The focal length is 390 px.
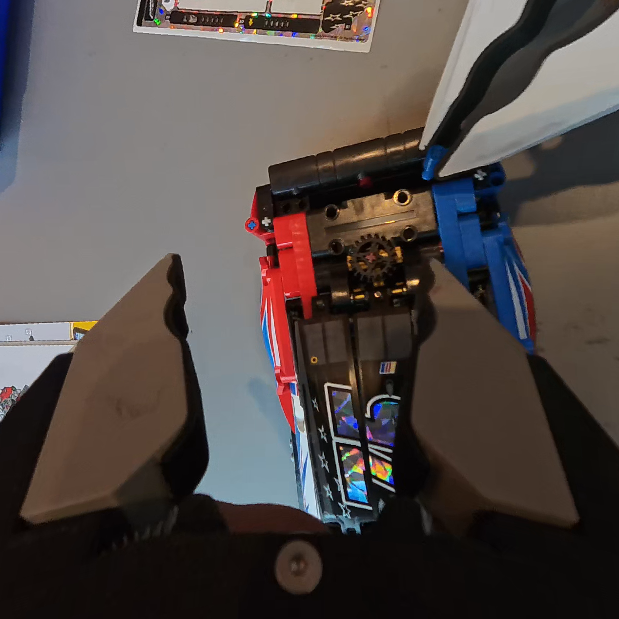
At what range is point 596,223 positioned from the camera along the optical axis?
0.198 m

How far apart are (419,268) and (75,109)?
263 millimetres

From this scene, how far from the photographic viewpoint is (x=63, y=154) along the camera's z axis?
10.63 inches

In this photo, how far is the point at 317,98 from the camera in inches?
8.92

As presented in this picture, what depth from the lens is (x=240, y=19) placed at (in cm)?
23.4

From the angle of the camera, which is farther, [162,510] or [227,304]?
[227,304]

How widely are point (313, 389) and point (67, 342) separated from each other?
206 mm

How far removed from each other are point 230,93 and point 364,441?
216mm

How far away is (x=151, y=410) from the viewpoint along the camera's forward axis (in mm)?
76

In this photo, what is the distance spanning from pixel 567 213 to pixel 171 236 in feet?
0.748

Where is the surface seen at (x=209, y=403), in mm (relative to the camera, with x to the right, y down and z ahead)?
(-65, 59, 253)

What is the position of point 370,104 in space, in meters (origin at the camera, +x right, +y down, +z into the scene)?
(0.034, -0.118, 0.220)

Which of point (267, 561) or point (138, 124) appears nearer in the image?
point (267, 561)

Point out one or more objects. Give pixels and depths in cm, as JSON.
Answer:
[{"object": "car", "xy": [371, 280], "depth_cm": 17.2}]

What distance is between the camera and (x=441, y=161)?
14.8 centimetres

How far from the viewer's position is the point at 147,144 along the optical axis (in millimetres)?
254

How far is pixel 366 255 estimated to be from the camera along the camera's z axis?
6.62 inches
